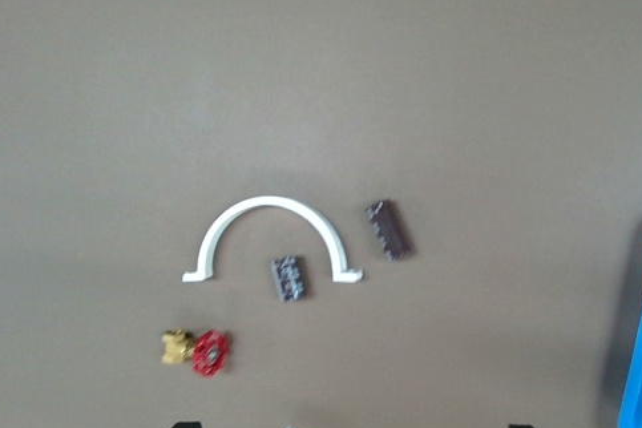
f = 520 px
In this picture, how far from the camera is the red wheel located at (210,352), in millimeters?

572 millimeters

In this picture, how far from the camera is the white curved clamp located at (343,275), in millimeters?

555 millimeters

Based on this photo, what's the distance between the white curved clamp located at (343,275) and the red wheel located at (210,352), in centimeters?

17.4 centimeters

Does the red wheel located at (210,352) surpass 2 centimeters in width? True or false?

true

